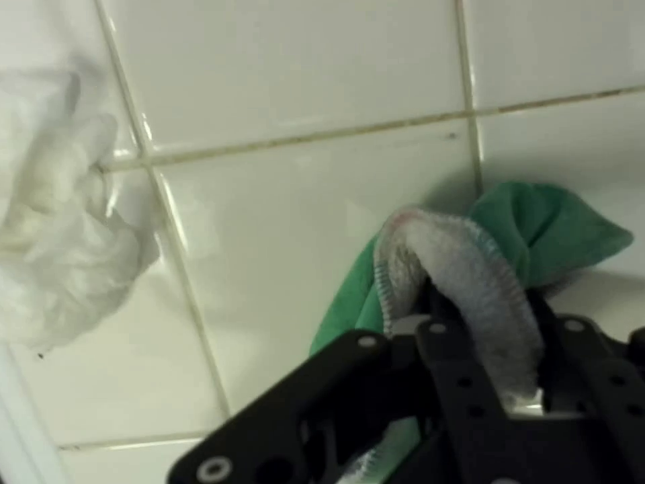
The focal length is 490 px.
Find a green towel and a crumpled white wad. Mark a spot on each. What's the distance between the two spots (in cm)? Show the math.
Green towel: at (548, 232), depth: about 15.5 cm
Crumpled white wad: at (44, 222), depth: about 15.9 cm
Difference in the image plane: about 16.1 cm
Depth difference = 15.9 - 15.5 = 0.4 cm
Total distance = sqrt(difference in the image plane^2 + depth difference^2) = sqrt(16.1^2 + 0.4^2) = 16.1 cm
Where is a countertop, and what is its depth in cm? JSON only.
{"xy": [279, 87], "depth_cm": 16.0}
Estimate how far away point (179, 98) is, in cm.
16.3
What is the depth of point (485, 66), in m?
0.154
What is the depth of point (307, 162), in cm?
16.7
